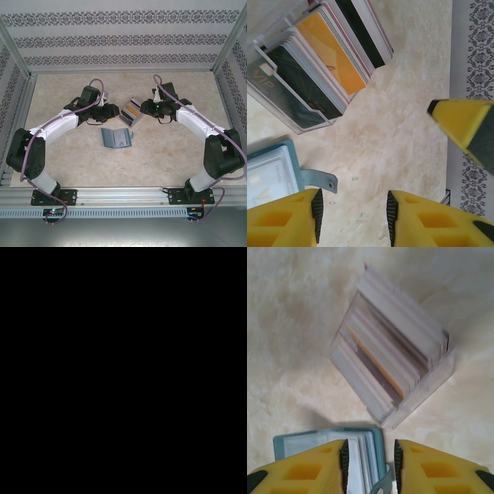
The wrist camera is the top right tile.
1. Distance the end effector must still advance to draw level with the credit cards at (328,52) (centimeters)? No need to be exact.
12 centimeters
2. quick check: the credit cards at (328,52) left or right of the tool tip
left
